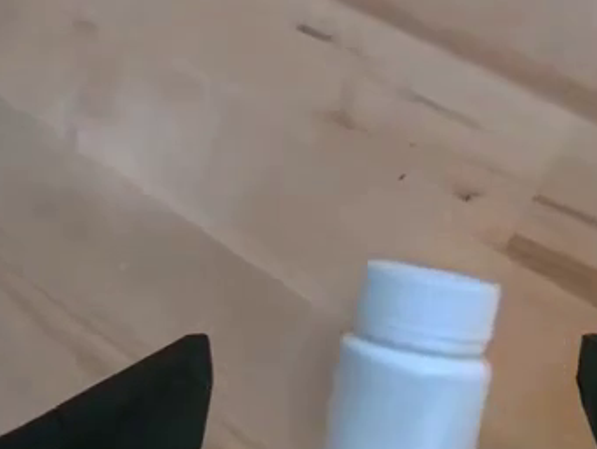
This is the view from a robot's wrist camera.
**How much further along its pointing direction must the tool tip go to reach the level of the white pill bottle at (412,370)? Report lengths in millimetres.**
20 millimetres.

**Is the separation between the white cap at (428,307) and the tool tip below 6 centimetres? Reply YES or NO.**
YES.

